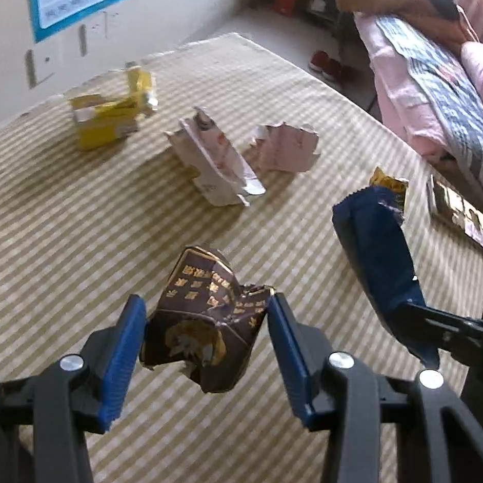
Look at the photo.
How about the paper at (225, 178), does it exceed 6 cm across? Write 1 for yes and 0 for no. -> 0
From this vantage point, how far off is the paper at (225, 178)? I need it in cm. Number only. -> 24.4
